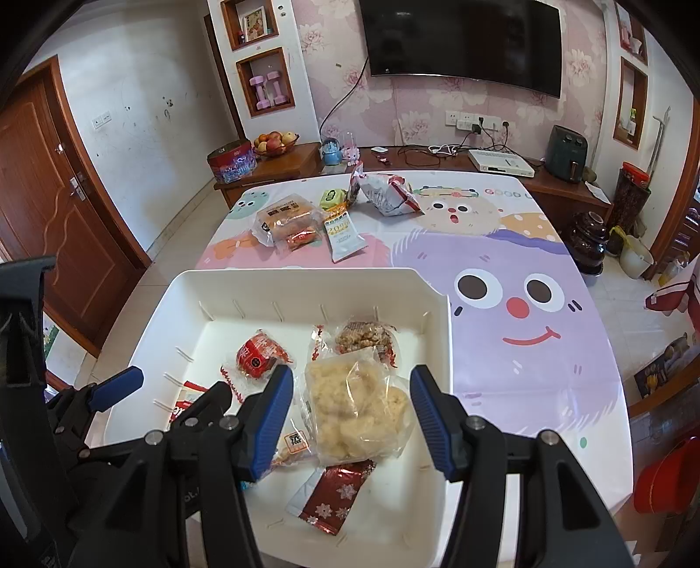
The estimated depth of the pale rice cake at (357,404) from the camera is 0.194 m.
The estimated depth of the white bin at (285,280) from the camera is 0.273 m.
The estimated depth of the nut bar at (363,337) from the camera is 0.264 m.
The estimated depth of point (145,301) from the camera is 1.453 m.
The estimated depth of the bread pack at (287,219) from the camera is 0.407 m.
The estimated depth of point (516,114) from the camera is 1.034 m.
